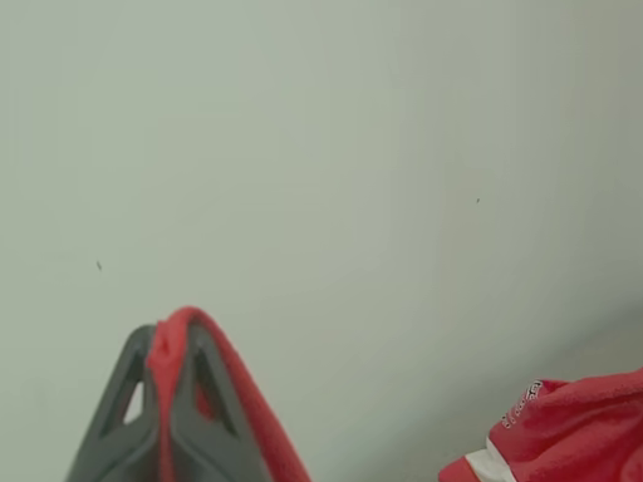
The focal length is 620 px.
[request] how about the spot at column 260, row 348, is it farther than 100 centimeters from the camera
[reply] no
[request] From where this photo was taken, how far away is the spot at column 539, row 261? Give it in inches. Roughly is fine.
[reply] 44 inches
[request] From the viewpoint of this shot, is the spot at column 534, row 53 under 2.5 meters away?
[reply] yes
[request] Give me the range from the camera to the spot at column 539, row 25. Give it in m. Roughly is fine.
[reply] 1.04 meters
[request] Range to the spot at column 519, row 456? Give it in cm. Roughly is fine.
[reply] 58 centimeters
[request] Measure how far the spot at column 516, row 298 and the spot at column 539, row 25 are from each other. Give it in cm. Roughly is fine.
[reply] 41 centimeters
